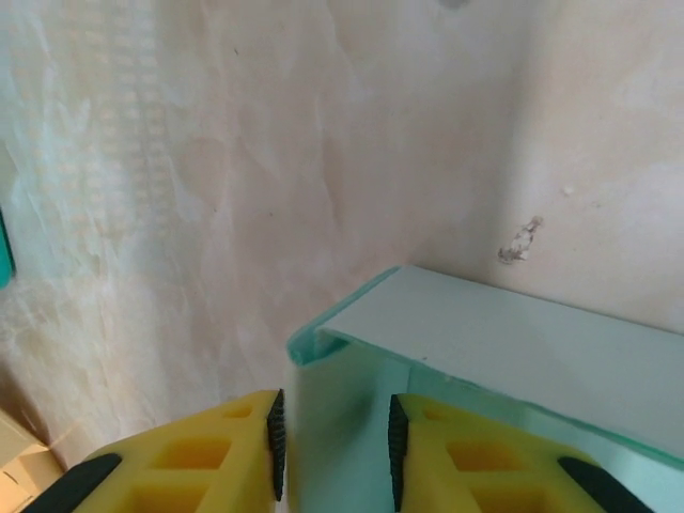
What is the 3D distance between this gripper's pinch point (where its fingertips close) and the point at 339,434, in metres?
0.009

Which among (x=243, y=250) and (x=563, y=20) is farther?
(x=243, y=250)

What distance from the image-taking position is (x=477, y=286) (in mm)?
90

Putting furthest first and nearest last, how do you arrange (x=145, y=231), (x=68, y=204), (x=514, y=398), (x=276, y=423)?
(x=68, y=204), (x=145, y=231), (x=276, y=423), (x=514, y=398)

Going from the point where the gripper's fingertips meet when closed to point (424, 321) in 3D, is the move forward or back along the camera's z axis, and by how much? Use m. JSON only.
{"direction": "back", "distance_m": 0.017}

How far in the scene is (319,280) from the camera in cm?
12.0

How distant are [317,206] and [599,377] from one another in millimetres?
74

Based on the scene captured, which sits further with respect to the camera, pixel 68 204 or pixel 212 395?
pixel 68 204

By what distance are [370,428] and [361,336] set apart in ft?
0.110

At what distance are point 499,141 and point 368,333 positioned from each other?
46 mm

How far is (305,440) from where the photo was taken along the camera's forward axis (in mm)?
78

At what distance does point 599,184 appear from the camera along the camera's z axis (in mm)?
75

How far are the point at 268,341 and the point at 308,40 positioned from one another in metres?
0.091

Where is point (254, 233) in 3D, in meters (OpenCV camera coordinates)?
(-0.024, -0.008, 0.129)

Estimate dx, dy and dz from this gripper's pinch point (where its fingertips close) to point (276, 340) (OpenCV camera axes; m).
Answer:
(-0.020, -0.008, 0.045)

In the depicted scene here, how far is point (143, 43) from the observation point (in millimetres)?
132

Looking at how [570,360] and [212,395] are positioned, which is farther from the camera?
[212,395]

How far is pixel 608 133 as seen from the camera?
7.2 cm

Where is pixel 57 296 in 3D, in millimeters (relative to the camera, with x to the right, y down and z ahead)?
(-157, 21, 235)

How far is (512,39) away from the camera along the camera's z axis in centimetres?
7.6

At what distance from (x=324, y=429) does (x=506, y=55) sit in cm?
7.8

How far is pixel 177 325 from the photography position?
0.559ft

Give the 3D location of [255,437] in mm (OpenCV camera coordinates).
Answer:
(-13, 30, 70)

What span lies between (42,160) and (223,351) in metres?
0.131

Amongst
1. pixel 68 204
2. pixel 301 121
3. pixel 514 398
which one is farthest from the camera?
pixel 68 204

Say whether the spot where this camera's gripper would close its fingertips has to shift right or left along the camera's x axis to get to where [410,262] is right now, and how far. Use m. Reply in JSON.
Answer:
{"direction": "right", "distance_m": 0.017}

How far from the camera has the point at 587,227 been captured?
0.078 m
